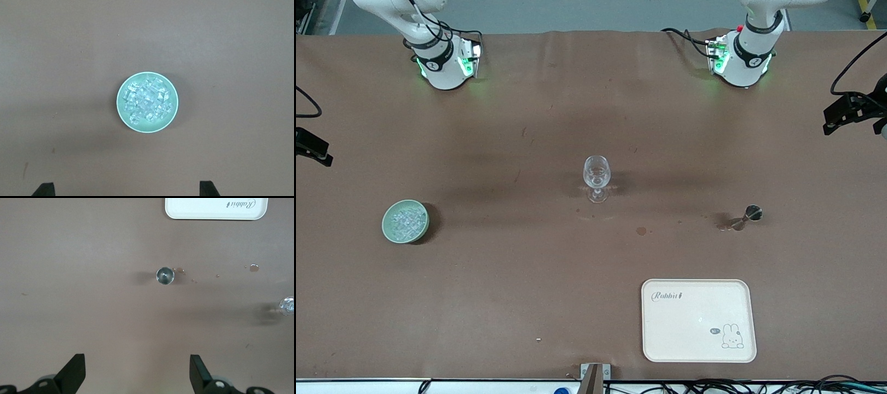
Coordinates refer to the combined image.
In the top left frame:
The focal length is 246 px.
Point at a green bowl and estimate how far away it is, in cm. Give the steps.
Position in the image: (148, 101)
Opposite edges: (116, 102), (178, 102)
Span in pixels = 178 - 116 = 62 px
Actual span ~ 13.7 cm
Depth = focal length * actual span / span in pixels = 246 * 13.7 / 62 = 54.4 cm
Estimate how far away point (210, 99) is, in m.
0.584
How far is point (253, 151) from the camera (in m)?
0.600
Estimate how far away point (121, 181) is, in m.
0.610
